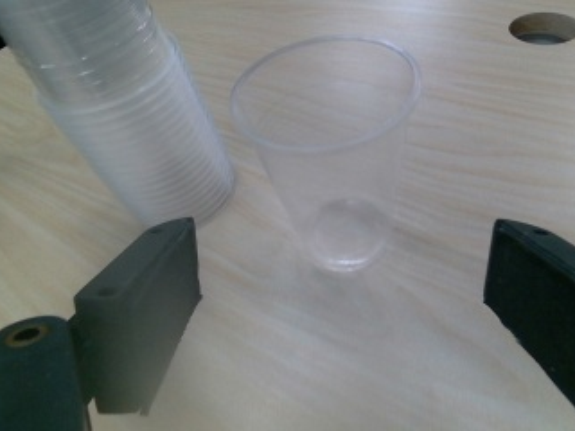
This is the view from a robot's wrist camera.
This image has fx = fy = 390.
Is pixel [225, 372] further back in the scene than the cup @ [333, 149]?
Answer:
Yes
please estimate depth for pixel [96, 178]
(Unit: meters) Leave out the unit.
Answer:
0.288
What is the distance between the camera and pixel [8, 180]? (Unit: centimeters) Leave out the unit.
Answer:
31.0
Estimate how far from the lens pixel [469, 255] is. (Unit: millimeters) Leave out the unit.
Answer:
187
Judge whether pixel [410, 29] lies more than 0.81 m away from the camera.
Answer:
No
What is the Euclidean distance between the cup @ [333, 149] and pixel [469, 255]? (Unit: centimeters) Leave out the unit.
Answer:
10.1
